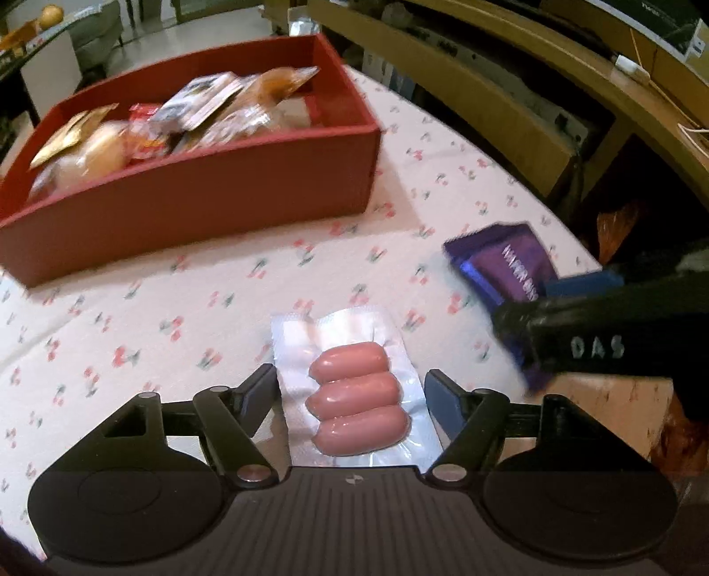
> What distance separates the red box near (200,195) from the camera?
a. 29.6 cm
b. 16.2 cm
b. 16.2 cm
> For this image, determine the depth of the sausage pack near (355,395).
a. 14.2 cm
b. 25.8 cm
a. 14.2 cm
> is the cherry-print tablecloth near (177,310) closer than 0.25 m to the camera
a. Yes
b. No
a. Yes
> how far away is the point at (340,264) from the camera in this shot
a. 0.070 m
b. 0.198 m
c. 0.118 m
b. 0.198 m
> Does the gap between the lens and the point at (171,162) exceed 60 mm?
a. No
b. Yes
b. Yes
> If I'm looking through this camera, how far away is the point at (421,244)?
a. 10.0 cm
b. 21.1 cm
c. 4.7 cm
b. 21.1 cm
